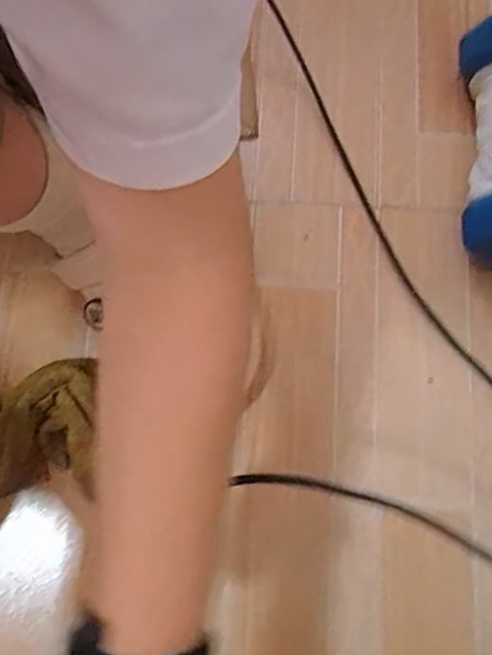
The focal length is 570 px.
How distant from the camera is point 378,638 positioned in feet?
1.306

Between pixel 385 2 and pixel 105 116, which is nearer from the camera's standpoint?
pixel 105 116

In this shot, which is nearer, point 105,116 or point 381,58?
point 105,116

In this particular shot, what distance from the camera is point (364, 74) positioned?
484 millimetres

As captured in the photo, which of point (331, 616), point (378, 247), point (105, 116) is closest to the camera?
point (105, 116)

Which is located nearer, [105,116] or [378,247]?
[105,116]

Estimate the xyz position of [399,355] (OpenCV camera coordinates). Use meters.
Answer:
(0.118, 0.021, 0.436)

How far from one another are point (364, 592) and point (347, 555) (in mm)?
26

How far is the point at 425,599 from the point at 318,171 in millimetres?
324

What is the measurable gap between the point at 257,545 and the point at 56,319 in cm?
22.9

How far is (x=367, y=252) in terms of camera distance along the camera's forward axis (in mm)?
443

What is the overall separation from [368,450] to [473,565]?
100mm

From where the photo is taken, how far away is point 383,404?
43.2cm

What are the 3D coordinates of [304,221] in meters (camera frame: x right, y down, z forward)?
(0.048, -0.088, 0.464)

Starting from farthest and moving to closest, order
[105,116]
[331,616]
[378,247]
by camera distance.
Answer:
[378,247] → [331,616] → [105,116]

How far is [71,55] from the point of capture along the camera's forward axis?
0.469 ft

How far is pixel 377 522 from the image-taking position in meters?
0.397

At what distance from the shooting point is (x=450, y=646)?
392 mm

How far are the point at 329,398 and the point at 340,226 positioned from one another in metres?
0.135

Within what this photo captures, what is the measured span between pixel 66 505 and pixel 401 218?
1.118 feet

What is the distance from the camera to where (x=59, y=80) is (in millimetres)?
151

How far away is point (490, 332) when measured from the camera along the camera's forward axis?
0.425 meters

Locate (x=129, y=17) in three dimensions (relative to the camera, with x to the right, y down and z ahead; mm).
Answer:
(-27, -73, 131)
